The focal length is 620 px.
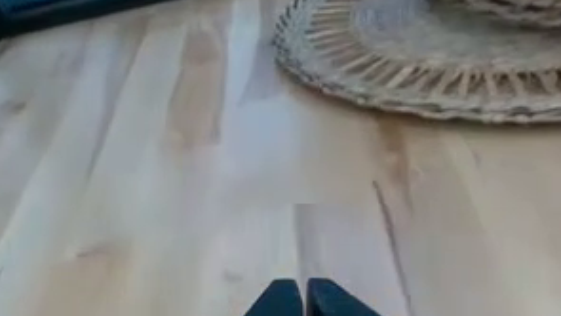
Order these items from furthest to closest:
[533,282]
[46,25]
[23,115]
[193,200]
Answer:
1. [46,25]
2. [23,115]
3. [193,200]
4. [533,282]

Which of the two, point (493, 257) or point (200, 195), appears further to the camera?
point (200, 195)

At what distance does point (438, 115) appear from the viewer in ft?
1.141

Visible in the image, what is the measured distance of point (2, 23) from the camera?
0.703 metres

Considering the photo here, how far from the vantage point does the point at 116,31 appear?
2.049 ft

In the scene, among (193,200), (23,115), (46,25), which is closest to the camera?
(193,200)

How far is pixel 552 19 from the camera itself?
377 millimetres

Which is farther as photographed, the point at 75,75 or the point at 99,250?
the point at 75,75

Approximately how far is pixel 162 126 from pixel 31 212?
10.5 cm

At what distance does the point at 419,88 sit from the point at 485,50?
0.190ft

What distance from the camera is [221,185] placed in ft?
1.131

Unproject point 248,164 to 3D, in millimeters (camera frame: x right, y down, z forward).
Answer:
(-19, 4, 358)

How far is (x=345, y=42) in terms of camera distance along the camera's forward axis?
0.465m

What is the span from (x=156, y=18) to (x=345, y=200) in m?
0.392

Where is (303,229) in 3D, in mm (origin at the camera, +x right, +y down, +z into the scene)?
(11, 34, 296)

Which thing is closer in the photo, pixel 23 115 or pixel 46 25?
pixel 23 115

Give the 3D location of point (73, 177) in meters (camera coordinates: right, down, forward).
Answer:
(-0.132, 0.013, 0.391)

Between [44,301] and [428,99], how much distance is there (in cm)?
23.6

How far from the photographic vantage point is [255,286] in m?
0.271

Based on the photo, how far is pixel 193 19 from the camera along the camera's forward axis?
23.51 inches

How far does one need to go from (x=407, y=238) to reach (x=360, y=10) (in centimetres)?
28.0

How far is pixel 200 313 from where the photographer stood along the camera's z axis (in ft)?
0.865

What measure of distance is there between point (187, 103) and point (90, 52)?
0.196m
